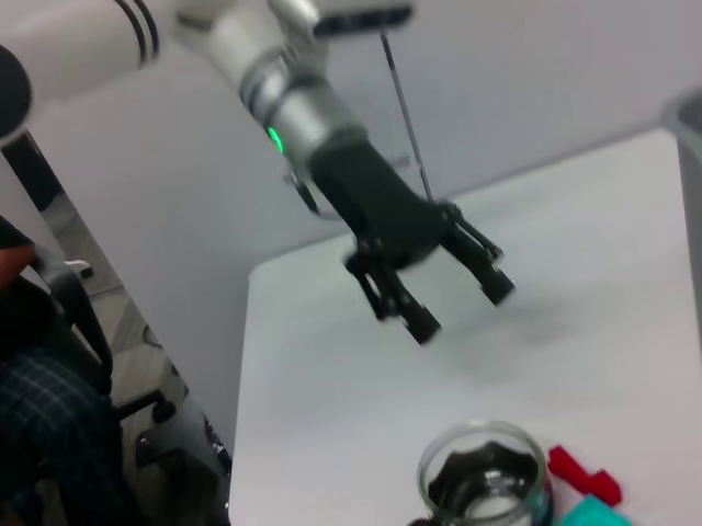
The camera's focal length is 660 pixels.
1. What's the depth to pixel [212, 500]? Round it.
The depth is 1.59m.
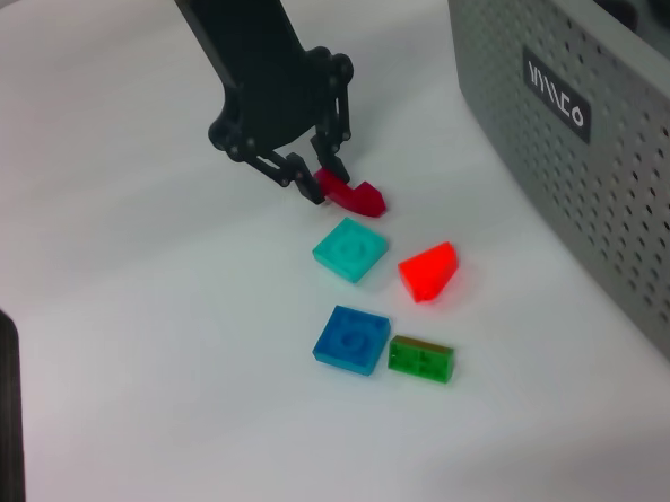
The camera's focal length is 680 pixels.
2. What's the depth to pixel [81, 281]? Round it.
The depth is 0.45m.
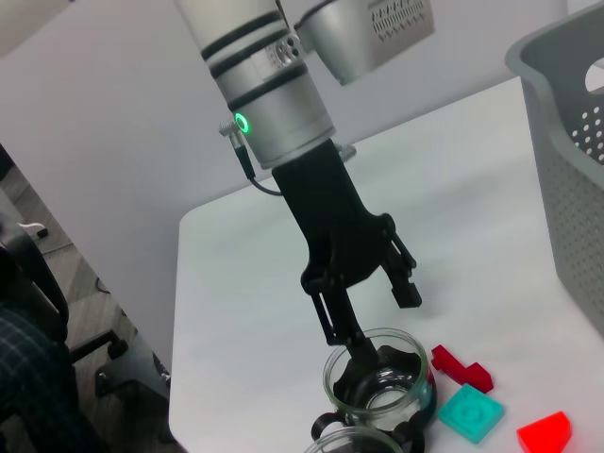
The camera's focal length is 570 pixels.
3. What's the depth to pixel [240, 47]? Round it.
The depth is 0.34m.
